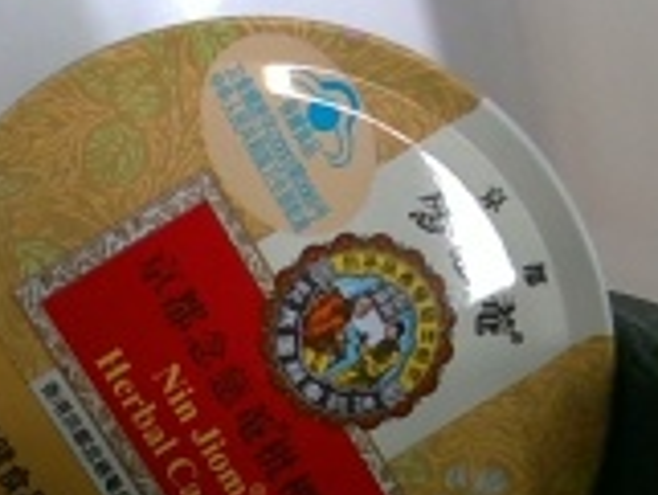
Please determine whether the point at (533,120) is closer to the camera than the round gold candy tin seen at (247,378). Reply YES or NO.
NO.
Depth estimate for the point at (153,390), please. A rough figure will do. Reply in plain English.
That's 78 millimeters.
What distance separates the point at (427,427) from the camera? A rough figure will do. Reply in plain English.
The depth is 85 millimeters.
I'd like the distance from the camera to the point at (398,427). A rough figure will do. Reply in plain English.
Looks like 85 millimeters.
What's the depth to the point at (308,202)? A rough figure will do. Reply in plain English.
Its depth is about 80 millimeters.
